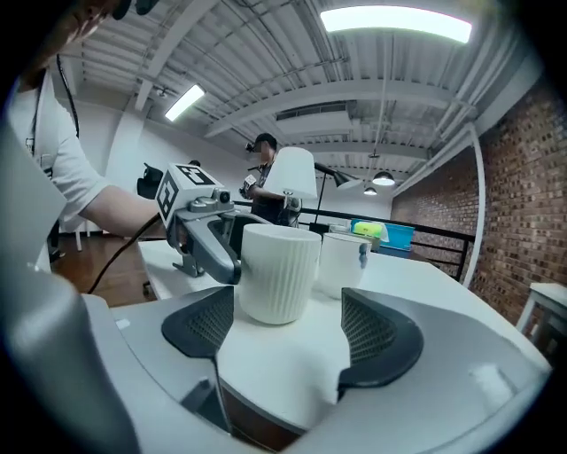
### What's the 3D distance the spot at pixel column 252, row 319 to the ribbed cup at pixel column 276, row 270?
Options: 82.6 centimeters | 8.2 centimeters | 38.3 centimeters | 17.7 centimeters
8.2 centimeters

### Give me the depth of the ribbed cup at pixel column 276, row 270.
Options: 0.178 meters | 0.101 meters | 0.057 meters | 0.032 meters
0.101 meters

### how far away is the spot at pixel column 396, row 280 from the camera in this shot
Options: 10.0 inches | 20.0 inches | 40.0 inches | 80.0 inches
10.0 inches

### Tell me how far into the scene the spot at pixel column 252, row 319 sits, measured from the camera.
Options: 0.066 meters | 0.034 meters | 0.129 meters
0.129 meters

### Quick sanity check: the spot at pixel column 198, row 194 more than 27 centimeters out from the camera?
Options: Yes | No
No

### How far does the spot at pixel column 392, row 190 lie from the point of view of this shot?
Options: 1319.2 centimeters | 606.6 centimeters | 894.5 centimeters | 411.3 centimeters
411.3 centimeters

